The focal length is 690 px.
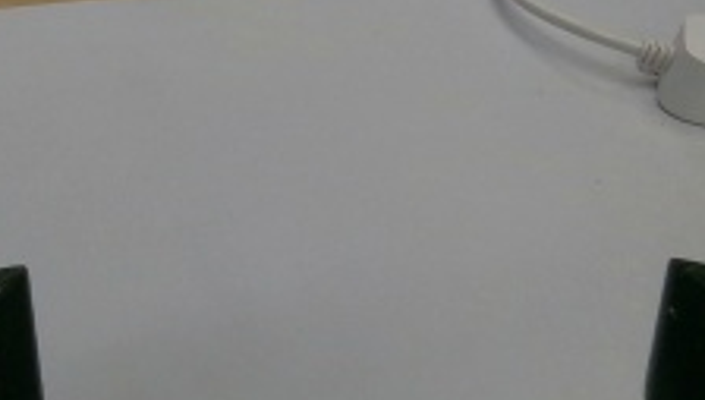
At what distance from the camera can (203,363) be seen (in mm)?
203

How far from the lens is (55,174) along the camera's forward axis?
26.6 cm

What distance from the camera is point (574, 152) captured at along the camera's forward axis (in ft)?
1.063

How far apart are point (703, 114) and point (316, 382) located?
25.4 centimetres

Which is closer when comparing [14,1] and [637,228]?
[637,228]

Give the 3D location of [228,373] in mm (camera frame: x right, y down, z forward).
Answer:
(-38, 52, 201)

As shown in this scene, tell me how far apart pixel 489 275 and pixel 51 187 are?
6.73 inches

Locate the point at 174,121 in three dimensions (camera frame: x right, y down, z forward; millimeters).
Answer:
(-81, -36, 306)

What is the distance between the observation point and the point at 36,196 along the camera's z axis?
25.4cm

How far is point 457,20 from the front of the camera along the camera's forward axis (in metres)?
0.427

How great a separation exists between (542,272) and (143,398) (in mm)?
148

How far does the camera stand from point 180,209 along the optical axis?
0.259m

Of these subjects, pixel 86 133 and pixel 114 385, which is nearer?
pixel 114 385

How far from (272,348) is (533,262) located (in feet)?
0.346

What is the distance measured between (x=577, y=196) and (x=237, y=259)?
14.7cm

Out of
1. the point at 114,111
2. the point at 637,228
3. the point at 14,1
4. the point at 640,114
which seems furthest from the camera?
the point at 14,1

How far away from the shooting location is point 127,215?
25.2 centimetres

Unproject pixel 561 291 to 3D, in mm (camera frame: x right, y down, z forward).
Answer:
(73, 33, 249)

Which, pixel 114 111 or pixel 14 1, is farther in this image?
pixel 14 1

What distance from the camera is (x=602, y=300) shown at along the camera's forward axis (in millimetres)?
248

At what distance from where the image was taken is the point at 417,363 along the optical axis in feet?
0.702

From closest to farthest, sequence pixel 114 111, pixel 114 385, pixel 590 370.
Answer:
pixel 114 385 < pixel 590 370 < pixel 114 111

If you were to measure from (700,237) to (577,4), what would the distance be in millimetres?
229
